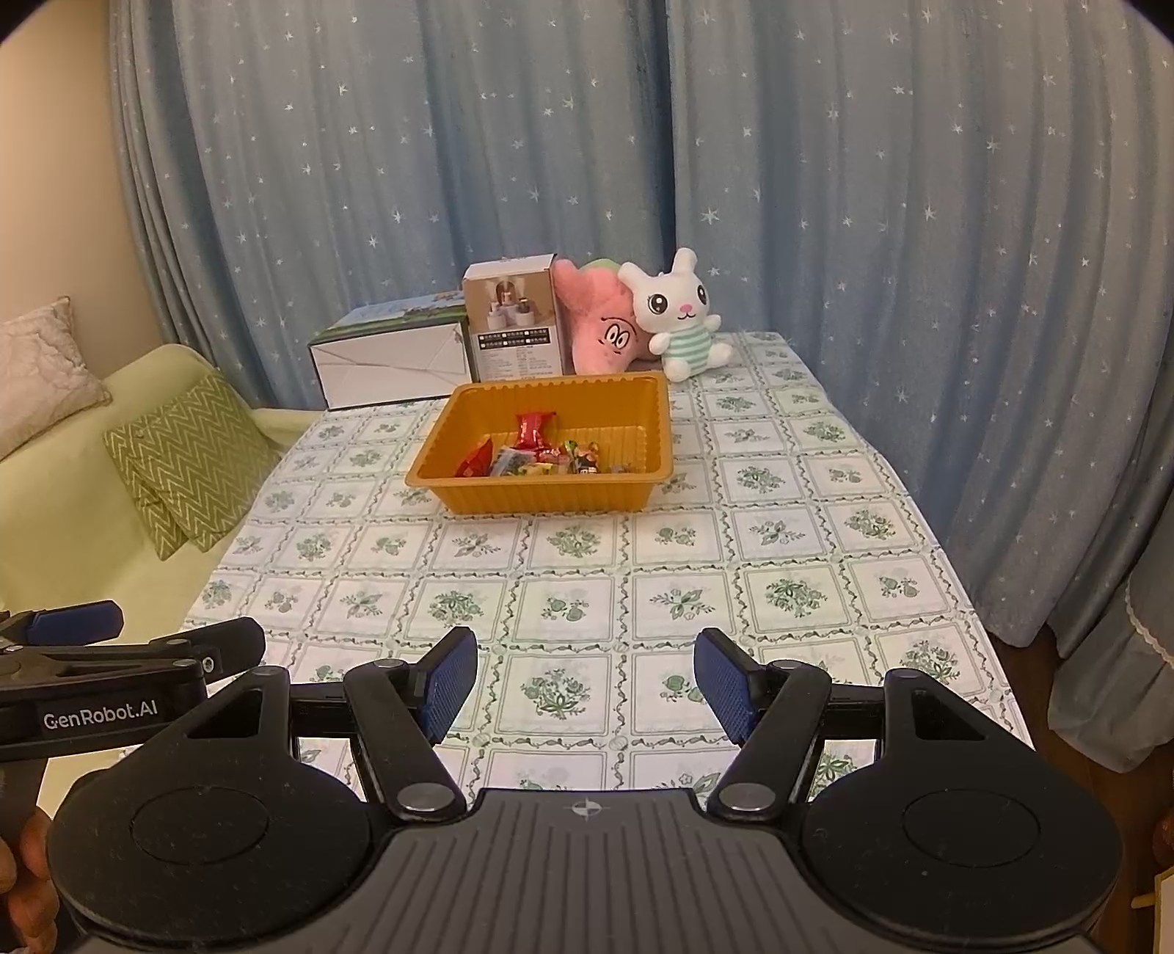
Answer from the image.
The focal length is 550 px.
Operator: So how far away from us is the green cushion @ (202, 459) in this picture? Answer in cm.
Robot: 114.2 cm.
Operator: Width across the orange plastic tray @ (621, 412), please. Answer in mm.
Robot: 268 mm.
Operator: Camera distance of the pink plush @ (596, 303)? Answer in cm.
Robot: 77.3 cm.
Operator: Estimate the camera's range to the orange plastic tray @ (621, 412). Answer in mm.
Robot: 673 mm.
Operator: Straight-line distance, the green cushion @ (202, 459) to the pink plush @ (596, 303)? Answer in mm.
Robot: 1070 mm.
